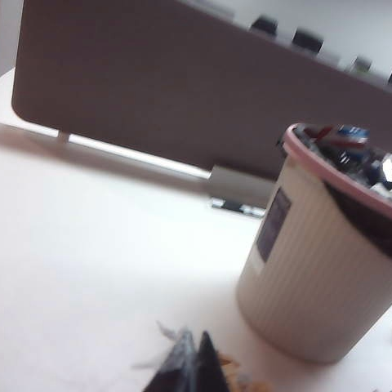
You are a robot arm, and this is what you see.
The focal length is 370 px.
What is the remaining forward travel for the fingers to reach the can at pixel [324, 270]?

268 mm or so.

I'm aiming for the can at pixel [324, 270]: left or right from here?

right

